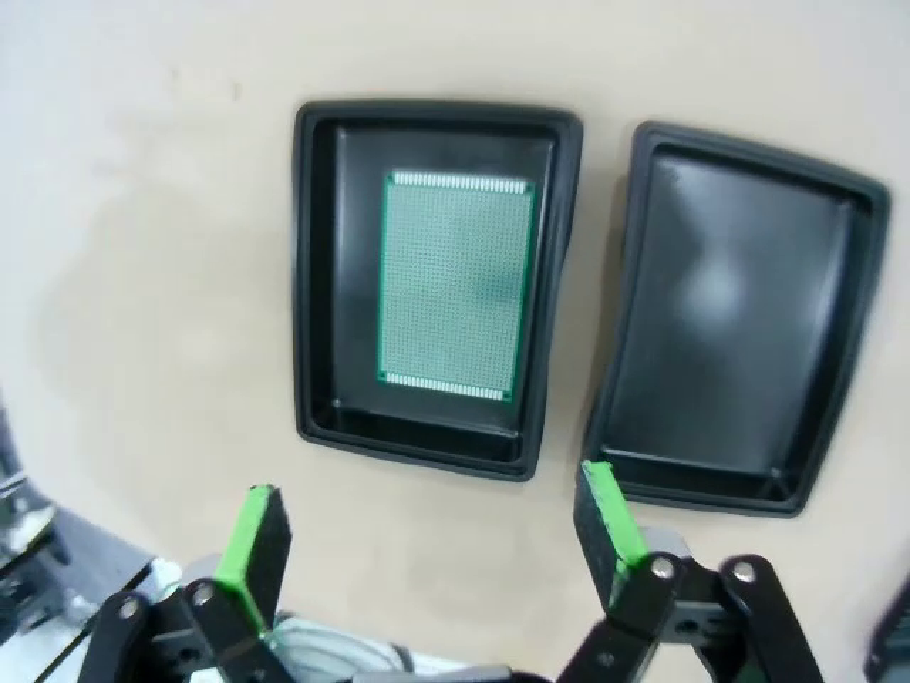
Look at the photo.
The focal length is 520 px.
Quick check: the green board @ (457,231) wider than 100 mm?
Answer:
No.
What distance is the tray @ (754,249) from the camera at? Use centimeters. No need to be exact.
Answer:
23 cm.
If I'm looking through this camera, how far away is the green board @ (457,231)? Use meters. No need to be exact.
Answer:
0.26 m.
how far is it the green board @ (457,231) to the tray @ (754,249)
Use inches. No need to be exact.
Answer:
6 in.
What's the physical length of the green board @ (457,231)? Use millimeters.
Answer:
119 mm.
